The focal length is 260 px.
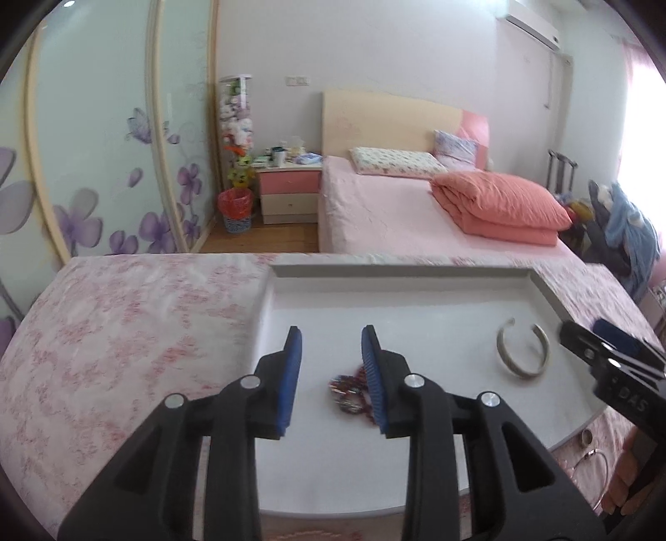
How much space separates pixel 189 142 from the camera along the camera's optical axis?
1.336m

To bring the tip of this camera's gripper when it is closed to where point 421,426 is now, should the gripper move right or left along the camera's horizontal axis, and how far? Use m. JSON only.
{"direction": "right", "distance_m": 0.025}

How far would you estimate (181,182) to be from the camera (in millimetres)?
1311

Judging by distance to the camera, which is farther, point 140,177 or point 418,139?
point 418,139

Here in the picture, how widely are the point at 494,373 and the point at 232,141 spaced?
200.6cm

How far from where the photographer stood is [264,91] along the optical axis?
158.0 cm

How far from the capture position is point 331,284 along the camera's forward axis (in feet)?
0.820

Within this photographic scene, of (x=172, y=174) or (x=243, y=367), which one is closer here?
(x=243, y=367)

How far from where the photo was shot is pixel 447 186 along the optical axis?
1.214 metres

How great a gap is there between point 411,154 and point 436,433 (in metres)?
2.008

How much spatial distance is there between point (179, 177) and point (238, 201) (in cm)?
47.5

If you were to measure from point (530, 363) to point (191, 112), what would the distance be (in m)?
1.941

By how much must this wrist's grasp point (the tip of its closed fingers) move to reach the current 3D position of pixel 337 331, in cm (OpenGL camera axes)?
(0.5, -1.7, -9.0)

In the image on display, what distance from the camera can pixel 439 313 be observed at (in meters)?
0.238

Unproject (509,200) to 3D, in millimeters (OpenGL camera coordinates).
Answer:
(797, 320, -917)

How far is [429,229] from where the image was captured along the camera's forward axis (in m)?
1.035

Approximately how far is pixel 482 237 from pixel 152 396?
4.033 ft

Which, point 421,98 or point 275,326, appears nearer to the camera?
point 275,326

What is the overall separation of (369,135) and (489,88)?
4.318 feet

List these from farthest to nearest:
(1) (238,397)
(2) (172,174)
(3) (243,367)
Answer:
(2) (172,174) → (3) (243,367) → (1) (238,397)

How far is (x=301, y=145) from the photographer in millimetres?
1831

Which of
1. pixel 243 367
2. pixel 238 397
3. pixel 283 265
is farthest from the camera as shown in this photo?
pixel 283 265

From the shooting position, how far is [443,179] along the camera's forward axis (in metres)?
1.258

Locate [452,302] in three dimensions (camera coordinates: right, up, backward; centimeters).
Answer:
(12.8, -3.3, -24.9)

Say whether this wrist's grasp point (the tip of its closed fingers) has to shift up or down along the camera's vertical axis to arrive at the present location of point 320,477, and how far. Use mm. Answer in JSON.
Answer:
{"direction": "down", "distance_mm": 93}

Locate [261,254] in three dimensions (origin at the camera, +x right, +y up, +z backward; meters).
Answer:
(-0.089, 0.021, -0.313)

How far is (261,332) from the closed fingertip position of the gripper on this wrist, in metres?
0.088
